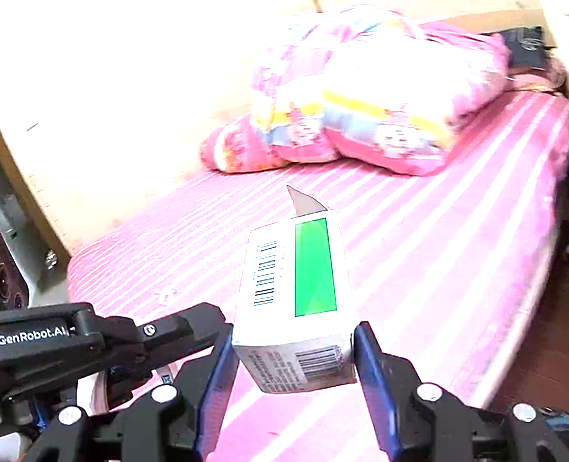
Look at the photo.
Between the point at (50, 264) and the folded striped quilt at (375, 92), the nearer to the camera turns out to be the folded striped quilt at (375, 92).
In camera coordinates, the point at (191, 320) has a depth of 14.3 cm.
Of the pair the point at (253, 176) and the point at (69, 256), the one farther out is the point at (69, 256).
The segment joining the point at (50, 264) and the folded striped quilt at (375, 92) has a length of 450.6 cm.
